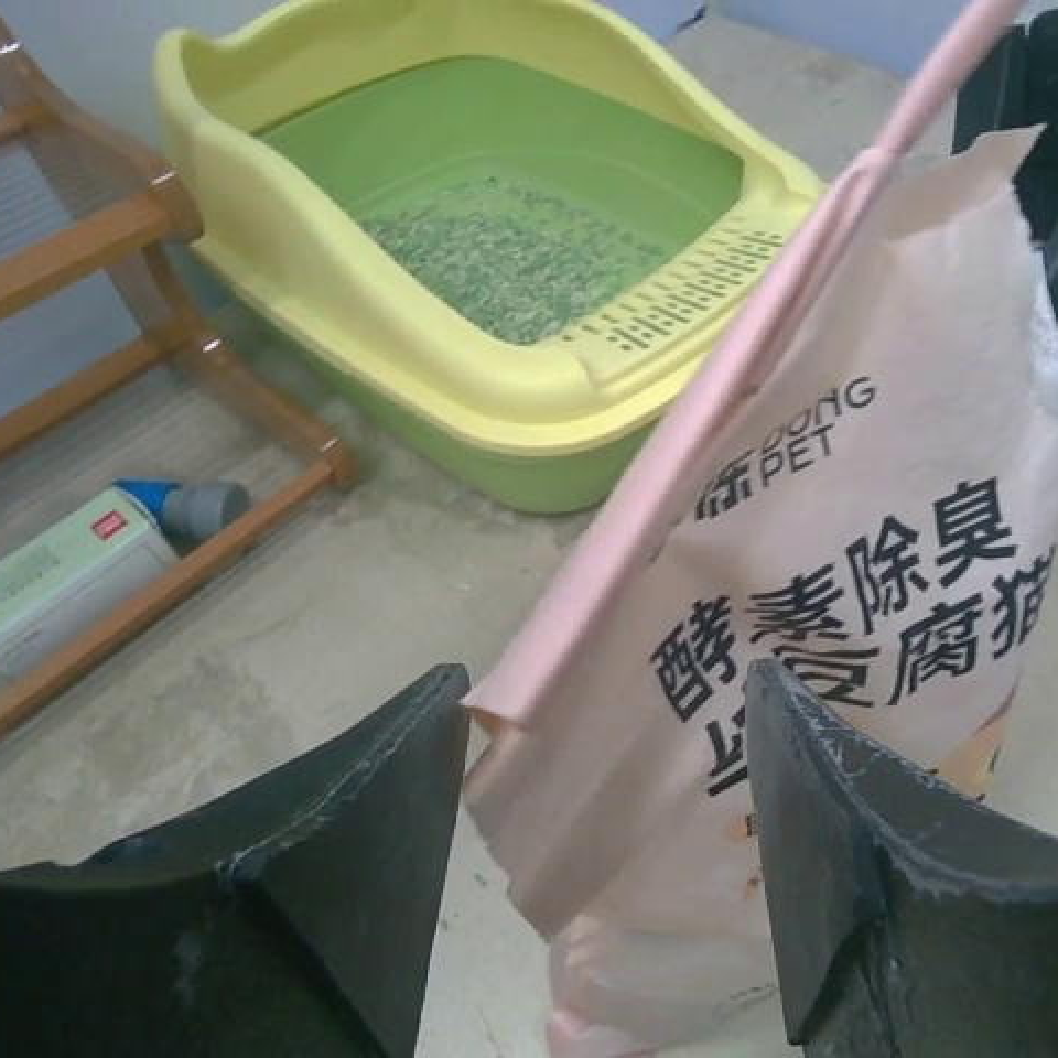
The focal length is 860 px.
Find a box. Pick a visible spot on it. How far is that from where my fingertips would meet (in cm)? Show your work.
Where the fingertips would meet: at (605, 680), depth ~ 14.8 cm
Box: at (104, 552), depth ~ 37.7 cm
Forward = object depth - fingertip depth = 37.7 - 14.8 = 22.9 cm
Right of the fingertips ~ -23.5 cm
Down from the fingertips ~ -1.8 cm
Straight-line distance = sqrt(forward**2 + right**2 + down**2) = sqrt(22.9**2 + (-23.5)**2 + (-1.8)**2) = 32.9 cm
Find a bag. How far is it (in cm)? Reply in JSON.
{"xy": [909, 375], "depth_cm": 17.5}
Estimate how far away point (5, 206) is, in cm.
40.8
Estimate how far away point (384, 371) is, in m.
0.395
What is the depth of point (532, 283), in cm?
56.0
